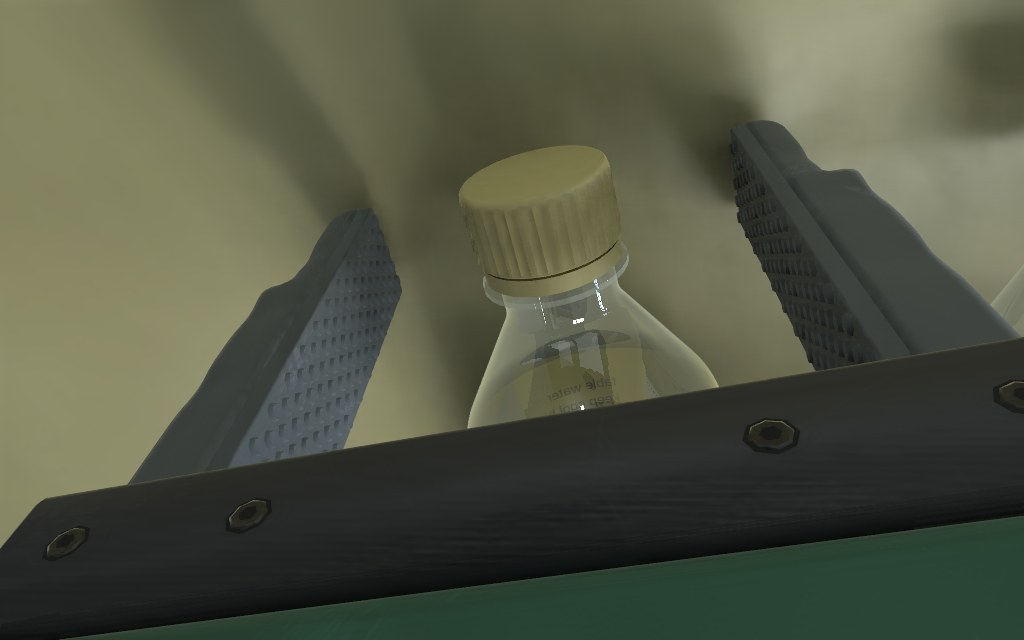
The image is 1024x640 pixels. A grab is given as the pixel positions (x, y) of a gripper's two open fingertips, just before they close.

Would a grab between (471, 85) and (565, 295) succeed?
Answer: Yes

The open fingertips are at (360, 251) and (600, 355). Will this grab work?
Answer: No

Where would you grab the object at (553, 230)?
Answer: [[405, 137], [663, 253]]

